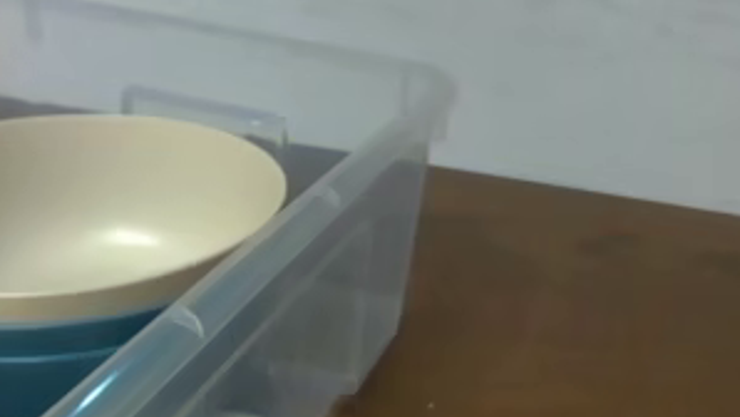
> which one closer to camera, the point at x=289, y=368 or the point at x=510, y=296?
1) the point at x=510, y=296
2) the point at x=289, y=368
2
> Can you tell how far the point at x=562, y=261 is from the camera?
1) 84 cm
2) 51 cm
2
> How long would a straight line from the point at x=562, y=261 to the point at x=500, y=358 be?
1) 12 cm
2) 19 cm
1
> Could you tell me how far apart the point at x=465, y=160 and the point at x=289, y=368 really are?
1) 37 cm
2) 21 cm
1
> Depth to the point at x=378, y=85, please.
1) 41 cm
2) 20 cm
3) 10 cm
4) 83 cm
1
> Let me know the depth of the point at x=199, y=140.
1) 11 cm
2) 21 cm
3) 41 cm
3
